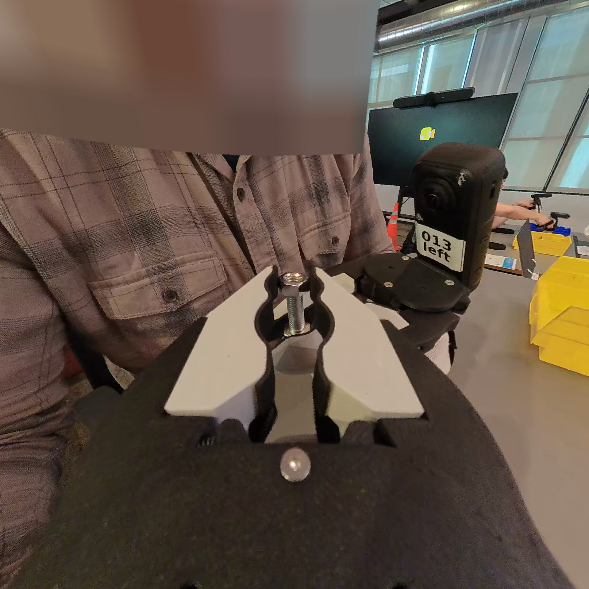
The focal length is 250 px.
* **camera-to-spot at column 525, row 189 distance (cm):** 387.9
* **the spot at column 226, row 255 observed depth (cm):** 27.7
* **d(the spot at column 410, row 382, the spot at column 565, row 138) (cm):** 549.3
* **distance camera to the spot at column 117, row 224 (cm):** 21.8
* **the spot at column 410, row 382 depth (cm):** 7.1
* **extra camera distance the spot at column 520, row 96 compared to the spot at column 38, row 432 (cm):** 336.6
